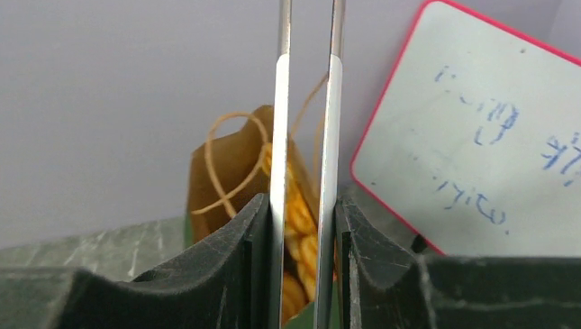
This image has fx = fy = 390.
(1) How far would I have to move to get from the surface at (x=297, y=31) to the surface at (x=257, y=307) in a straight line in inches? Digits only.
Solution: 16.8
(2) How far would I have to move to get from the surface at (x=537, y=78) to the surface at (x=343, y=166) in a straight line in inches? Digits only.
Solution: 13.0
(3) How far would I have to move to get from the surface at (x=341, y=204) to the surface at (x=353, y=222) in a straight line in inches? Digits only.
Solution: 0.8
